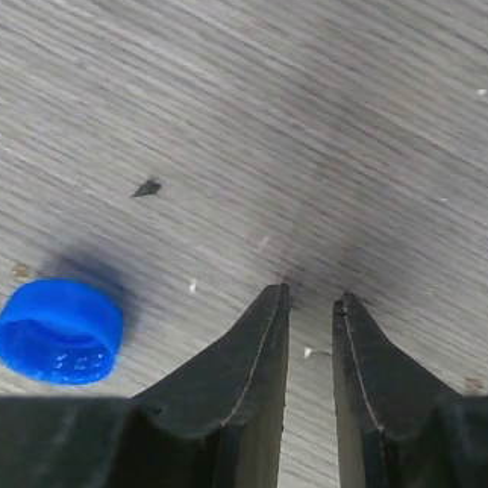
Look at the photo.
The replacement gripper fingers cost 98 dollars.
gripper has to go left to reach the dark blue cap seen at <56, 331>? Yes or no? Yes
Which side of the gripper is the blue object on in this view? The left side
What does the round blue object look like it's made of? Shiny plastic
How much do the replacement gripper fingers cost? 98 dollars
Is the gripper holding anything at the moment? No, its jaws are open and there is nothing held between them.
